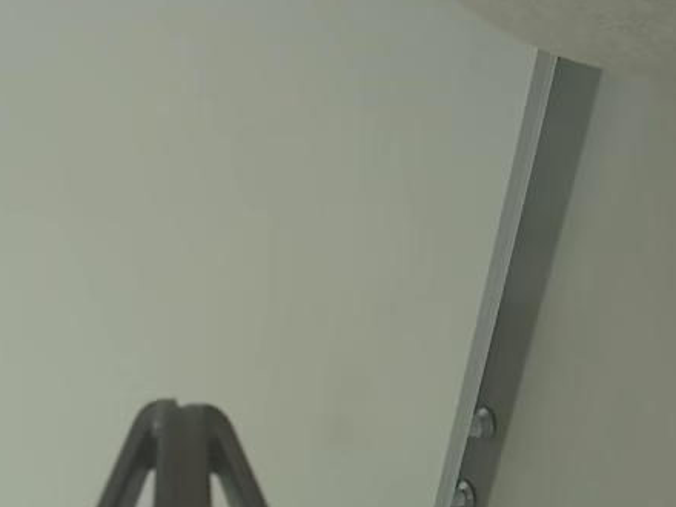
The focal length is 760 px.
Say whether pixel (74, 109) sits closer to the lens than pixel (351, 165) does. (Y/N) Y.
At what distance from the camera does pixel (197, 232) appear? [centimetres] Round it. 68 centimetres.
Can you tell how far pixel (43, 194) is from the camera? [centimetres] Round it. 62 centimetres.
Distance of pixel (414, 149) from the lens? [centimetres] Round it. 72 centimetres.
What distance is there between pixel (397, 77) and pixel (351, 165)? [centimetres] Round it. 8 centimetres.
